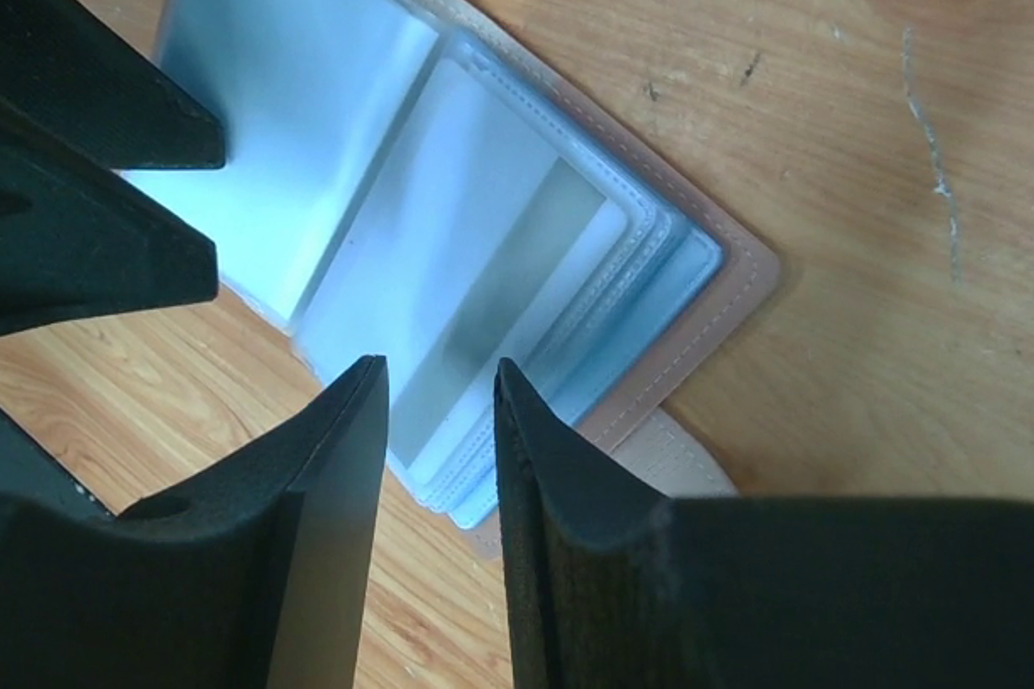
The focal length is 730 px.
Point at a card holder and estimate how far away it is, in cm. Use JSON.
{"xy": [447, 222], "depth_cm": 16.0}
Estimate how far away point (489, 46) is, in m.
0.15
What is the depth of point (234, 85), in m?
0.18
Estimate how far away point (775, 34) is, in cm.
12.7
